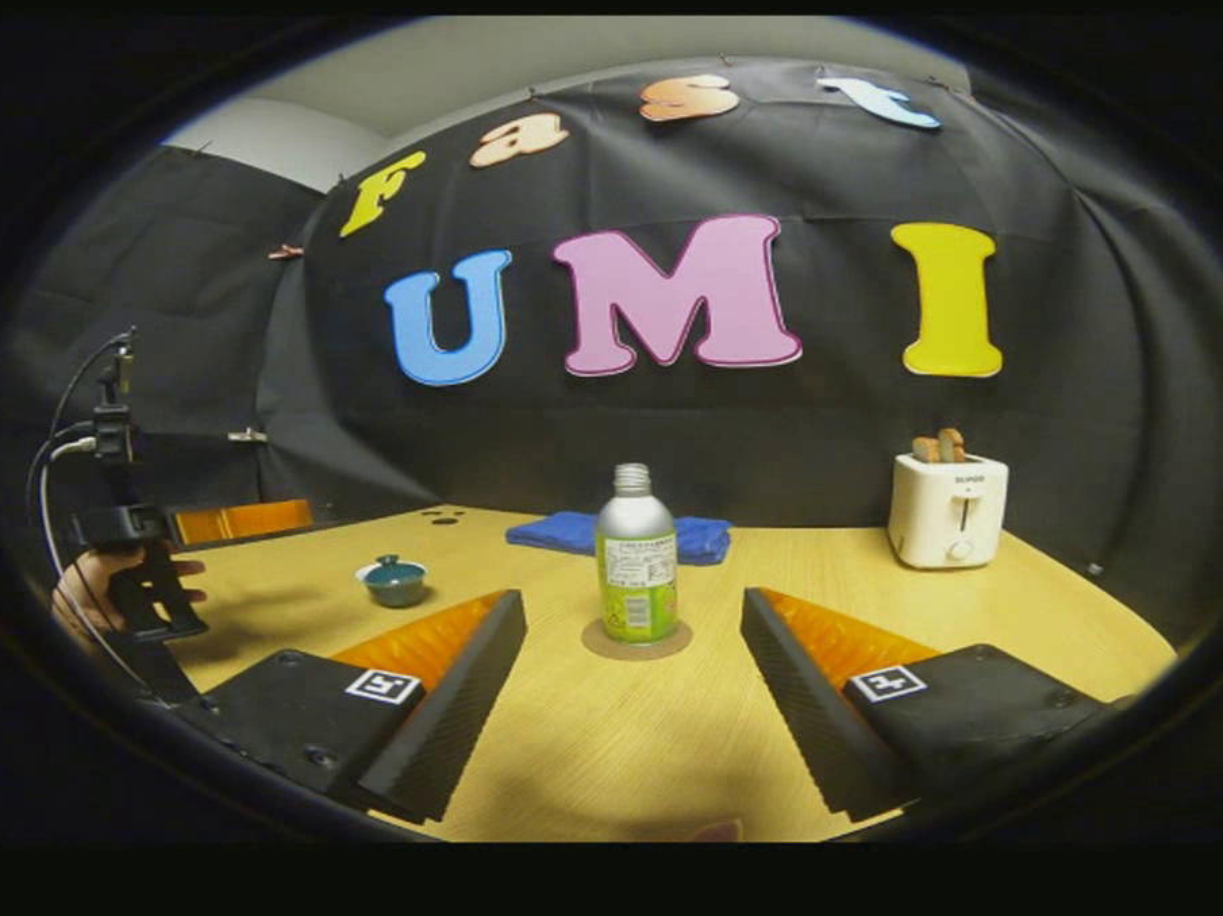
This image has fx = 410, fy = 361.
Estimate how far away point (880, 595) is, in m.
0.360
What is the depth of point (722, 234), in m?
0.530
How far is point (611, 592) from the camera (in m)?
0.320
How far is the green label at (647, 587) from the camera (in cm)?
33.1
